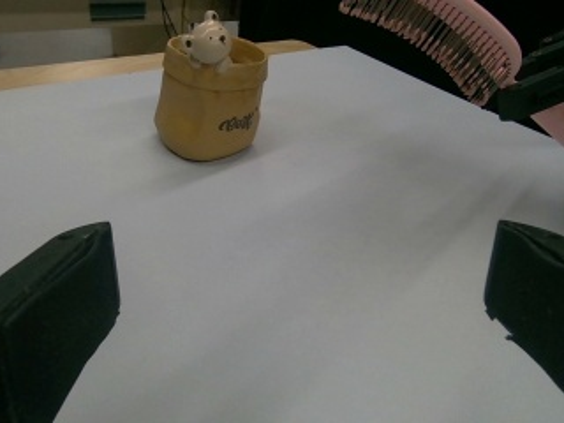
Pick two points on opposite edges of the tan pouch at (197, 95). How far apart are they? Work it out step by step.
Real size ≈ 7.6 cm
Opposite edges: (161, 90), (260, 106)
Size in pixels = √((260 - 161)² + (106 - 90)²) = 100 px
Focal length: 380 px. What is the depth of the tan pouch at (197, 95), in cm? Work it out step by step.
Distance from the camera = focal length × real size / size in pixels = 380 × 7.6 / 100 = 28.9 cm
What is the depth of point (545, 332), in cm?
7.4
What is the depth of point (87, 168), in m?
0.271
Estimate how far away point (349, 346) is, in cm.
19.6
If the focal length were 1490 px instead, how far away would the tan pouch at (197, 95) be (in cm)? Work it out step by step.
Distance from the camera = focal length × real size / size in pixels = 1490 × 7.6 / 100 = 113.2 cm
